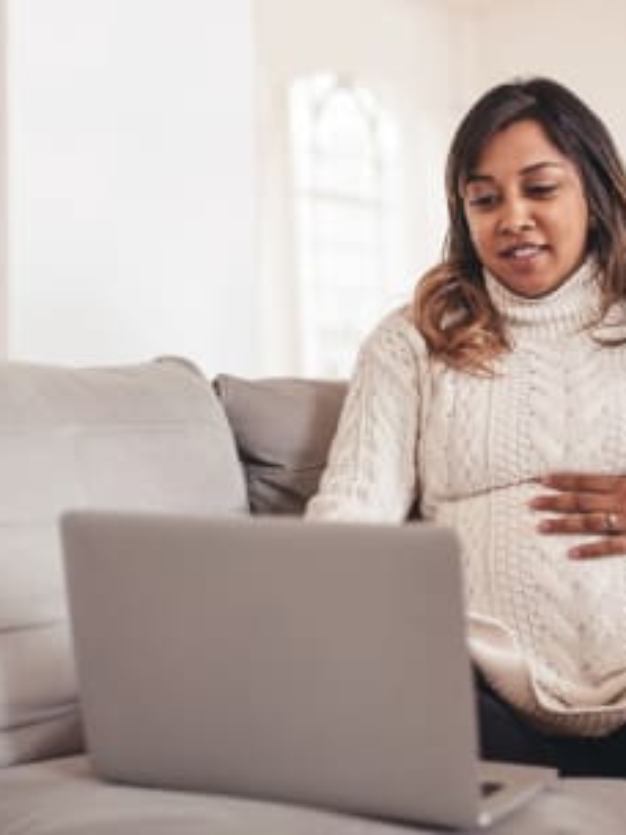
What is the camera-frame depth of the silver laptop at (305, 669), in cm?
92.5
